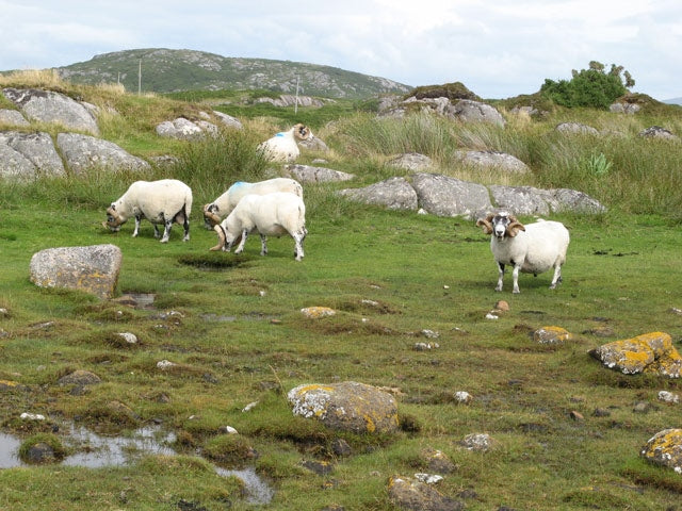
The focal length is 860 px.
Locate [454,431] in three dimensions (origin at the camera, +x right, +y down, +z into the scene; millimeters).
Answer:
(1115, 1732, 8484)

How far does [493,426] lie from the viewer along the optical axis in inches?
342

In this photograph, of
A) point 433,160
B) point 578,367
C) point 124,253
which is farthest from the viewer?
point 433,160

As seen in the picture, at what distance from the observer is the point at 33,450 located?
7.46 meters

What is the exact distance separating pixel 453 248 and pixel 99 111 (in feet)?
65.3

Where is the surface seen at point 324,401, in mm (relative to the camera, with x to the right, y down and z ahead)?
(-158, 1406, 8289)

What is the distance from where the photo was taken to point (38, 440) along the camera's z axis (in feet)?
24.9

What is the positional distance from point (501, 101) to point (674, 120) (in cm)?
1864

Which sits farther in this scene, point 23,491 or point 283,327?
point 283,327

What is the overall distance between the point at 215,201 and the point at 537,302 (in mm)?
10859

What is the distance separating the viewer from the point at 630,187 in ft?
103

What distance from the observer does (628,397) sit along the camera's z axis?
9.92 m

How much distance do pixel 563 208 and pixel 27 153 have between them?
18360mm

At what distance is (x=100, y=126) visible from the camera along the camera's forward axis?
35.5 m

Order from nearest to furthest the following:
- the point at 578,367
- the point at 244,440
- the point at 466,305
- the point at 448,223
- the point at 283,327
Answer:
the point at 244,440 < the point at 578,367 < the point at 283,327 < the point at 466,305 < the point at 448,223

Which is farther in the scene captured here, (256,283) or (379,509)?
(256,283)

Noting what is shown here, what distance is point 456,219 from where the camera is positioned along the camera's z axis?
2806 centimetres

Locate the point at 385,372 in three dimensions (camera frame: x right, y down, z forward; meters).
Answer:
(0.55, 1.45, 10.71)

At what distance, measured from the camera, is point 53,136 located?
30.8 meters

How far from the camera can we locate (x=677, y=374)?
1047cm

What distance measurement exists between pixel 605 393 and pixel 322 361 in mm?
3506

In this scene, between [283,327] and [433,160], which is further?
[433,160]

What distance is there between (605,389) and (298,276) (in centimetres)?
919
